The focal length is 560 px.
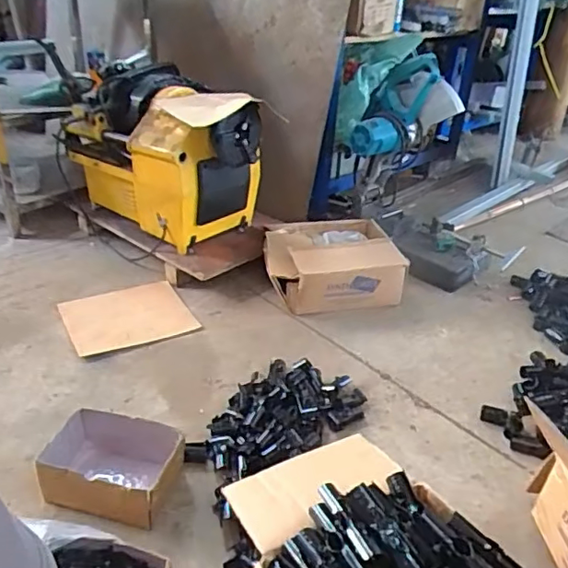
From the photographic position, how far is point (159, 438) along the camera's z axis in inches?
39.94

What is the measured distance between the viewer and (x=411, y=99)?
1694 millimetres

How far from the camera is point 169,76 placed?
1600 mm

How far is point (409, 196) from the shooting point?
2.284m

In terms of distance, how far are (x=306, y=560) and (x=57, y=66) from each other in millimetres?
1726

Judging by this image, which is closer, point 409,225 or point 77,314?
point 77,314

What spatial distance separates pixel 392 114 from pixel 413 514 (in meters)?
1.240

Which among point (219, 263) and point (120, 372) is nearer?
point (120, 372)

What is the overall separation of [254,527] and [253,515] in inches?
0.74

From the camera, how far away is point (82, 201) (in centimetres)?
190.6

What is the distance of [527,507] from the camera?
996mm

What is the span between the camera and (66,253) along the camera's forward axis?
1.736 metres

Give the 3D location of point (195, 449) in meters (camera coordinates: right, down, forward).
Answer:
(-0.165, 0.310, 1.046)

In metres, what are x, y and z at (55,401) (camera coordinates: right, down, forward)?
(-0.482, 0.249, 1.181)

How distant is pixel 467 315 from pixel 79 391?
1.020 metres

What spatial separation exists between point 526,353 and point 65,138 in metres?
1.519

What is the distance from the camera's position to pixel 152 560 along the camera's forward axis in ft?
2.608

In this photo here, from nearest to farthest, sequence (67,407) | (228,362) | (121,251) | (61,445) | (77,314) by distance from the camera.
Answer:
(61,445) < (67,407) < (228,362) < (77,314) < (121,251)

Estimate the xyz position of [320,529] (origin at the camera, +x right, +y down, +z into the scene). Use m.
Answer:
(0.050, 0.331, 0.752)

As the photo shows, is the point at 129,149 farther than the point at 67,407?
Yes

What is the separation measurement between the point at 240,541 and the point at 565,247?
5.315 ft

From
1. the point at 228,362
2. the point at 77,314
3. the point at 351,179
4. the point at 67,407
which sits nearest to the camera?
the point at 67,407

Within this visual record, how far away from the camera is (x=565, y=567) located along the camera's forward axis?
2.806 ft
